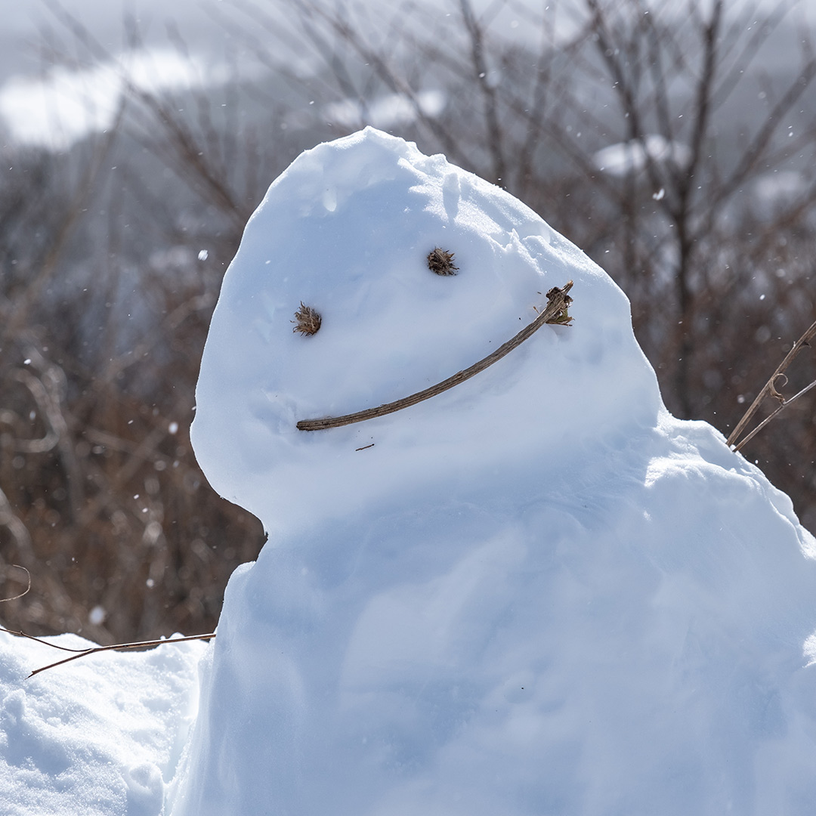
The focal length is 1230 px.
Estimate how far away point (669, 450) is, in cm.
78.2
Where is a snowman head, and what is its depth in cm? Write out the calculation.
Location: (400, 330)
Endpoints: (202, 366), (625, 304)
Size in pixels = √((625 - 202)² + (366 - 304)²) = 428 px
Real size ≈ 26.1 cm
Depth = focal length × real size / size in pixels = 1230 × 26.1 / 428 = 75.0 cm
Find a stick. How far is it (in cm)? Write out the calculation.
Location: (461, 376)
Endpoints: (299, 430), (571, 298)
Size in pixels = √((571 - 299)² + (430 - 298)²) = 302 px
Real size ≈ 17.9 cm
Depth = focal length × real size / size in pixels = 1230 × 17.9 / 302 = 72.9 cm
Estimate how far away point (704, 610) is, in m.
0.716
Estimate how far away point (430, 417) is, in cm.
72.8
